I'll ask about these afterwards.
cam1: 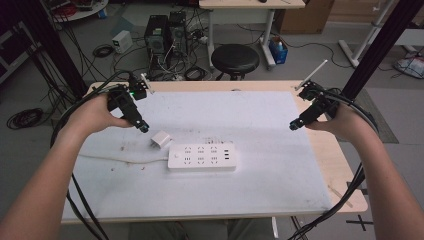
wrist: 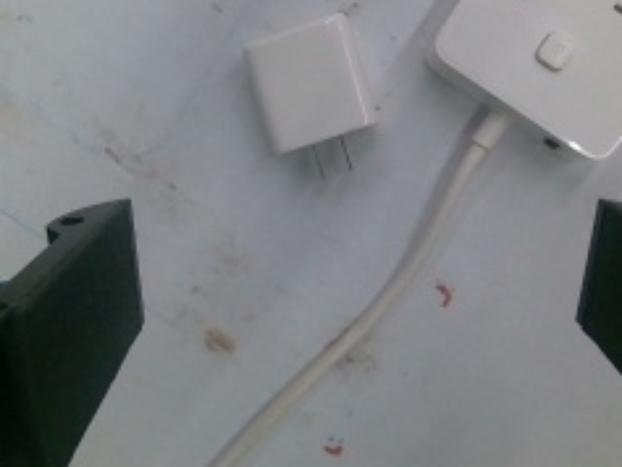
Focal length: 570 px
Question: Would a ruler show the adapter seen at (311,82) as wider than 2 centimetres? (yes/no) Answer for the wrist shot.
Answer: Yes

